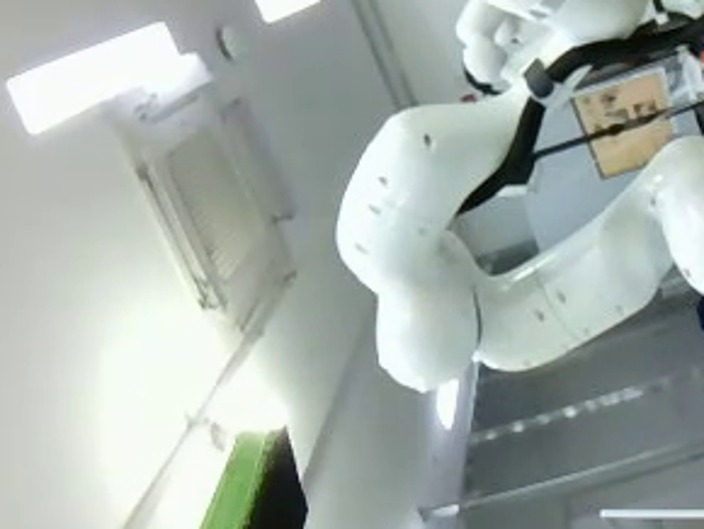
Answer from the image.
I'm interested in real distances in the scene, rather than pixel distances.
- Between point column 251, row 239 and point column 47, row 280, how far is it? Answer in a sentence.
- Between point column 47, row 280 and point column 251, row 239, the distance is 1.14 m.
- How far away from the viewer does point column 47, row 280 sit? Answer in a sentence.
- Measured from the camera, point column 47, row 280 is 2.27 m away.
- Range to point column 171, row 265? Answer in a sentence.
- Measured from the camera, point column 171, row 265 is 2.81 m away.
- What is the depth value of point column 251, row 239? Answer in a sentence.
- Measured from the camera, point column 251, row 239 is 3.32 m away.
- Measure the straight-line distance from point column 37, row 353 to point column 663, row 450. Answer in a sentence.
- As the crow flies, point column 37, row 353 to point column 663, row 450 is 3.07 m.
- Tell me how far into the scene point column 180, row 302 sits, measured from the camera. Answer in a sentence.
- The distance between the camera and point column 180, row 302 comes out to 2.81 m.
